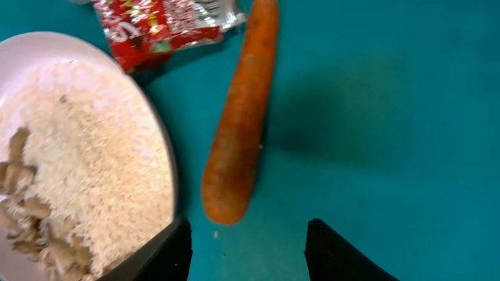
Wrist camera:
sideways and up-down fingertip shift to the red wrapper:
5 cm to the left, then 7 cm up
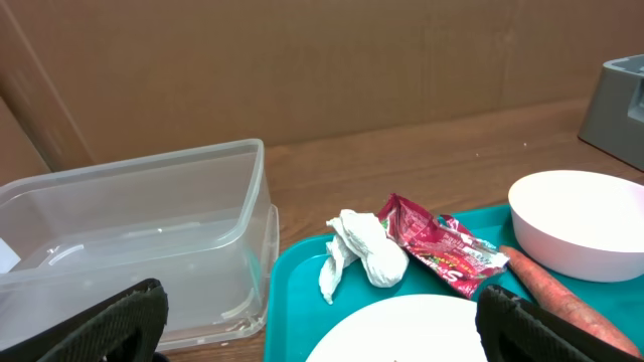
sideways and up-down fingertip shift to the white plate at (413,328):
7 cm to the right, then 14 cm down
